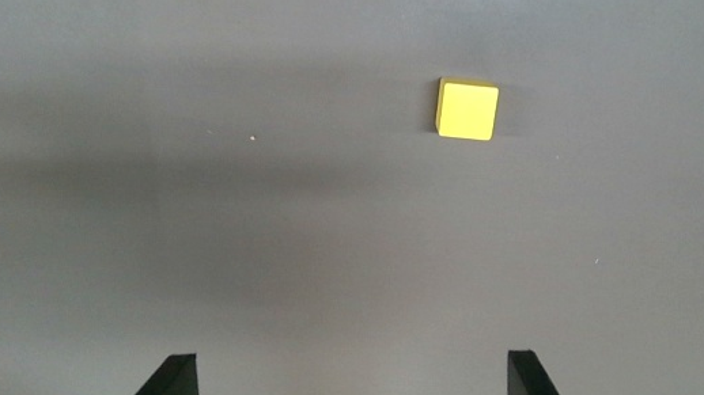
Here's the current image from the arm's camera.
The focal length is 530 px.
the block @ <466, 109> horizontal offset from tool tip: Right by 0.086 m.
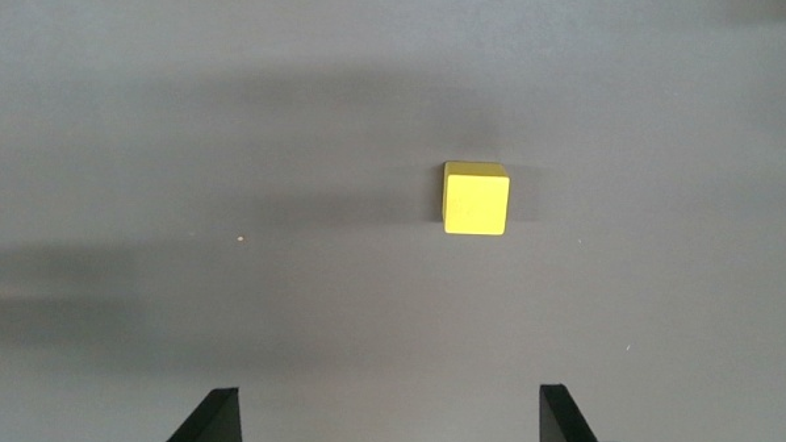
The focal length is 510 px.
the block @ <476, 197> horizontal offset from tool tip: Right by 0.056 m.
